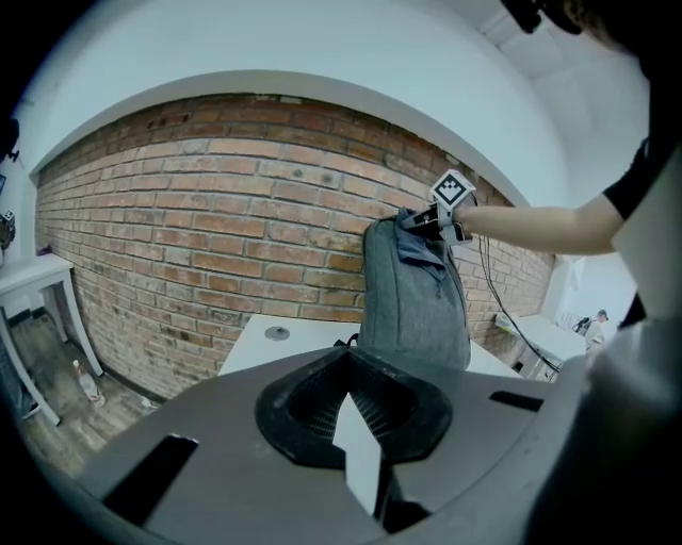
Prompt: whats closer to the camera the surface at (228, 271) or the surface at (413, 302)
Response: The surface at (413, 302).

Prompt: I'm checking: the surface at (350, 285) further than 800mm from the camera?
Response: No.

Prompt: In the actual world, the surface at (475, 356) is how far from the surface at (377, 158)? (in mm) No need to be exact.
Response: 731mm.

